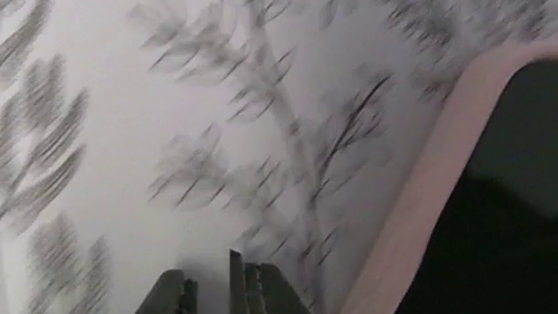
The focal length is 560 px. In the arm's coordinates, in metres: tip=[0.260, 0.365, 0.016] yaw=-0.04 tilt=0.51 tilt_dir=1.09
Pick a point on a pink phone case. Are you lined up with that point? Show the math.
Pink phone case: at (387, 273)
Going straight down, the gripper lands at: (222, 295)
Offset right in the picture: about 0.028 m
Offset up in the picture: about 0.004 m
Picture right, in the arm's axes = (cos(yaw), sin(yaw)) = (cos(-0.04), sin(-0.04)) = (0.999, -0.040)
Picture up, in the arm's axes = (-sin(yaw), cos(yaw)) = (0.040, 0.999)
Move = offset right * picture right + offset up * picture up = 0.028 * (0.999, -0.040) + 0.004 * (0.040, 0.999) = (0.028, 0.003) m
Target = tip + move = (0.260, 0.365) + (0.028, 0.003) = (0.288, 0.368) m
Length of the move = sqrt(0.028^2 + 0.003^2) = 0.028 m
Lined up (within 0.02 m)? 0.028 >= 0.02, so no
